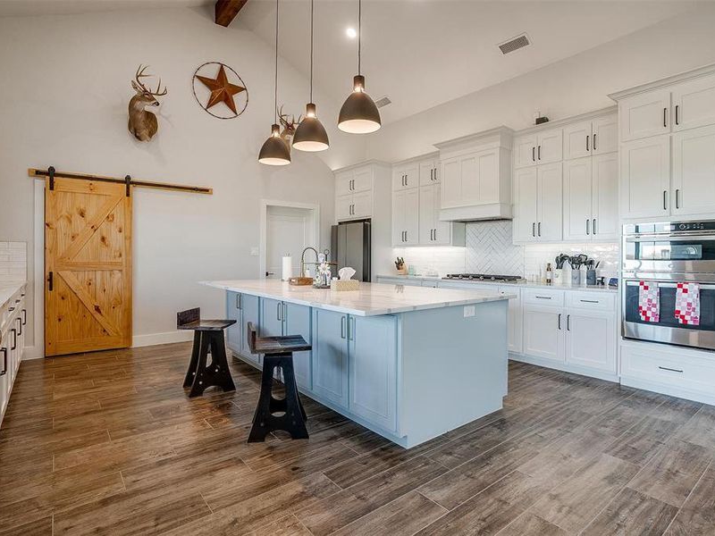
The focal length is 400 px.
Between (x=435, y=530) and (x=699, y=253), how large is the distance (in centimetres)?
316

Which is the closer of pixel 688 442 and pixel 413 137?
pixel 688 442

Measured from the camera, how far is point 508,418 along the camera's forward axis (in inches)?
117

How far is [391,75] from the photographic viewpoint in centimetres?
621

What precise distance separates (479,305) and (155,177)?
4.70 m

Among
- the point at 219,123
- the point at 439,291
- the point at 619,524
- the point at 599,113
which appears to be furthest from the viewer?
the point at 219,123

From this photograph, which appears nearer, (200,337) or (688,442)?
(688,442)

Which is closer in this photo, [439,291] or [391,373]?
[391,373]

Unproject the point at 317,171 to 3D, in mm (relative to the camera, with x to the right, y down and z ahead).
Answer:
(-702, -1706, 7051)

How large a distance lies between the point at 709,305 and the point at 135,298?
6.19m

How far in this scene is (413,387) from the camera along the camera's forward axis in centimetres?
247

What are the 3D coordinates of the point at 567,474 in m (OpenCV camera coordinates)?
(1.16, 1.14, 2.22)

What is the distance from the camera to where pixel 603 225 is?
4.21 metres

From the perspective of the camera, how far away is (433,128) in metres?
6.42

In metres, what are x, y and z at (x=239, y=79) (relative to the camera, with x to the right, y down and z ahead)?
(-1.82, -2.90, 6.16)

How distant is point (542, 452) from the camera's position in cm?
247

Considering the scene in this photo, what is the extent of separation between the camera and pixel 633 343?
368cm

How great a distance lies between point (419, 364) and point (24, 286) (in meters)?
4.42

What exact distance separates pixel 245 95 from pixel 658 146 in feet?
17.7

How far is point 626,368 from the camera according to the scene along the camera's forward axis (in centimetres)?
373

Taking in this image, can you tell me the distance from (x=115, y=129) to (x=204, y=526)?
511 cm

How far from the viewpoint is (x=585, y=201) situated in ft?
14.2

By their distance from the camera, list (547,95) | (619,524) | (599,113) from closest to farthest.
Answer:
1. (619,524)
2. (599,113)
3. (547,95)
